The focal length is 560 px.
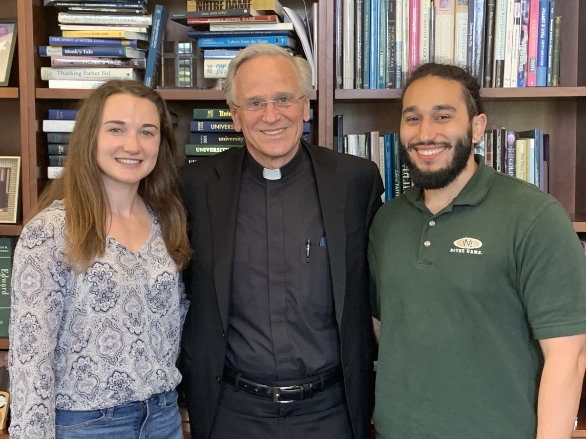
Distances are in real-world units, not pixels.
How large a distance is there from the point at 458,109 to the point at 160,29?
45.5 inches

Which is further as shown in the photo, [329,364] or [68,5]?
[68,5]

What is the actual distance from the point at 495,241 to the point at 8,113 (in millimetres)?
1994

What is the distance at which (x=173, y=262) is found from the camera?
1.62 meters

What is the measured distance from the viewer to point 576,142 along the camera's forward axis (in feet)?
7.49

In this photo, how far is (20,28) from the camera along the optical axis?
78.7 inches

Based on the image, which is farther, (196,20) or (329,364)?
(196,20)

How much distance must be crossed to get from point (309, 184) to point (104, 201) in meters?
0.66

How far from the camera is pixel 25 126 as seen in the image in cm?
201

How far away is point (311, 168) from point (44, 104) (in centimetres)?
105

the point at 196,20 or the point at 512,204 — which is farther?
the point at 196,20

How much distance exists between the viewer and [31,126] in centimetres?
201

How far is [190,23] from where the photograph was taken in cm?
205

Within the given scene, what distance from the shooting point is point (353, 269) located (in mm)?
1763

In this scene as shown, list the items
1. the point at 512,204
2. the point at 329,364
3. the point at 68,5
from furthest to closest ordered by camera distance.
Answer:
1. the point at 68,5
2. the point at 329,364
3. the point at 512,204

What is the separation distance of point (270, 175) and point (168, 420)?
31.7 inches

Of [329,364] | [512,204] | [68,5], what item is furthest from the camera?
[68,5]

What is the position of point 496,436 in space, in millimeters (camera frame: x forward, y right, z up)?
(1418, 514, -547)

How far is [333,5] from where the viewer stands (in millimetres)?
1994

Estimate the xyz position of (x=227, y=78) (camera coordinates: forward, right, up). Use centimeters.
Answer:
(189, -22, 48)

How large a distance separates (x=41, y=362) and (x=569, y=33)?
2.22 metres

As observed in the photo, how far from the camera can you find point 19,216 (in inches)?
81.8

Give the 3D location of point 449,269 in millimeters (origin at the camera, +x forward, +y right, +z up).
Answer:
(1458, 405, -129)
